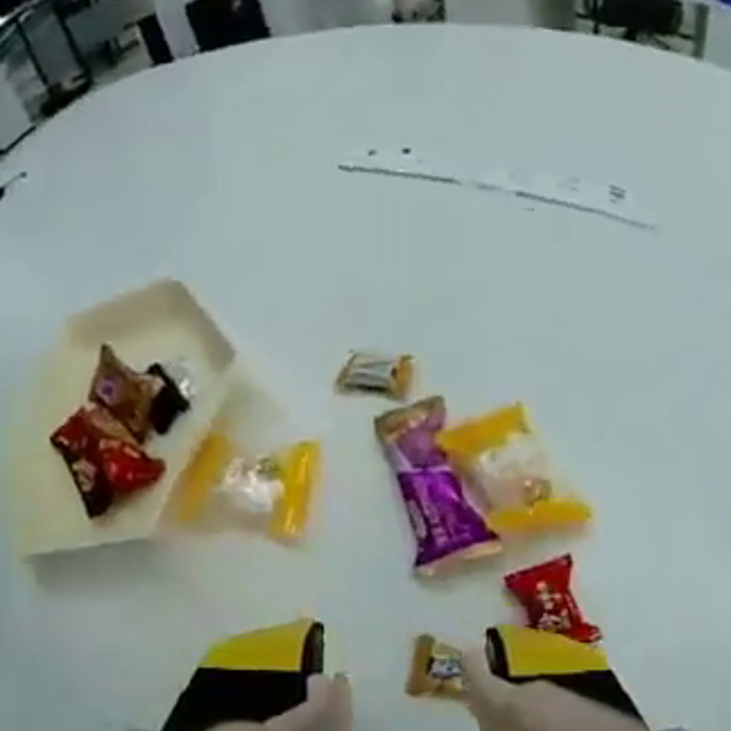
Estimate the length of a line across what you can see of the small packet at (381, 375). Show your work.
Real size ≈ 3.9 cm
Edges: (341, 372), (411, 378)
Size in the image = sqrt((411 - 341)^2 + (378 - 372)^2) = 70 px
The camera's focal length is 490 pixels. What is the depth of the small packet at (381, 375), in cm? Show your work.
Depth = focal length * real size / size in the image = 490 * 3.9 / 70 = 27.3 cm
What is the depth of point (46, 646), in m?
0.217
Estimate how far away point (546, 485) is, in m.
0.215
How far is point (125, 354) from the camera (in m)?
0.317
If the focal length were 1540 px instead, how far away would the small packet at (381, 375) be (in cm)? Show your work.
Depth = focal length * real size / size in the image = 1540 * 3.9 / 70 = 85.8 cm
